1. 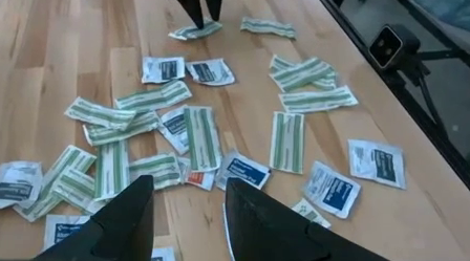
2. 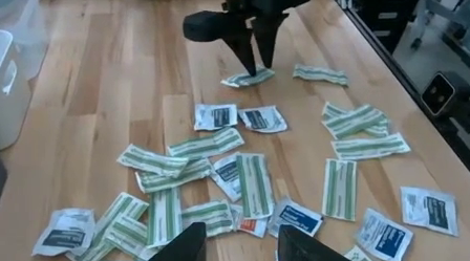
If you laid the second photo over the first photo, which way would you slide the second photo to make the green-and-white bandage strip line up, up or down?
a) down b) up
b)
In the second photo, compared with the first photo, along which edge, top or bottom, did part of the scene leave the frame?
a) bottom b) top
a)
